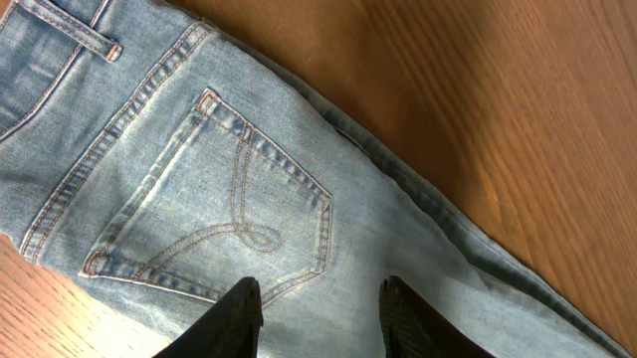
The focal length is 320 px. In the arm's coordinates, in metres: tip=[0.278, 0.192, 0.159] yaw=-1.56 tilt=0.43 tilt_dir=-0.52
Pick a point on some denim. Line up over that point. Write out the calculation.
Denim: pixel (193, 178)
Going straight down, the gripper lands at: (276, 208)
Gap right in the picture ≈ -0.055 m
Gap up in the picture ≈ 0.023 m
Picture right, in the arm's axes = (cos(yaw), sin(yaw)) = (cos(-1.56), sin(-1.56)) = (0.011, -1.000)
Picture up, in the arm's axes = (-sin(yaw), cos(yaw)) = (1.000, 0.011)
Move = gap right × picture right + gap up × picture up = -0.055 × (0.011, -1.000) + 0.023 × (1.000, 0.011) = (0.022, 0.055) m
Target = tip + move = (0.278, 0.192) + (0.022, 0.055) = (0.300, 0.247) m
Length of the move = √(0.022² + 0.055²) = 0.059 m
Already lined up (within 0.02 m)? 0.059 ≥ 0.02, so no
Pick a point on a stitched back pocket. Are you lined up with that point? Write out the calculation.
Stitched back pocket: pixel (222, 220)
Going straight down, the gripper lands at: (276, 208)
Gap right in the picture ≈ -0.037 m
Gap up in the picture ≈ -0.008 m
Picture right, in the arm's axes = (cos(yaw), sin(yaw)) = (cos(-1.56), sin(-1.56)) = (0.011, -1.000)
Picture up, in the arm's axes = (-sin(yaw), cos(yaw)) = (1.000, 0.011)
Move = gap right × picture right + gap up × picture up = -0.037 × (0.011, -1.000) + (-0.008) × (1.000, 0.011) = (-0.008, 0.037) m
Target = tip + move = (0.278, 0.192) + (-0.008, 0.037) = (0.270, 0.229) m
Length of the move = √((-0.008)² + 0.037²) = 0.038 m
Lined up (within 0.02 m)? 0.038 ≥ 0.02, so no
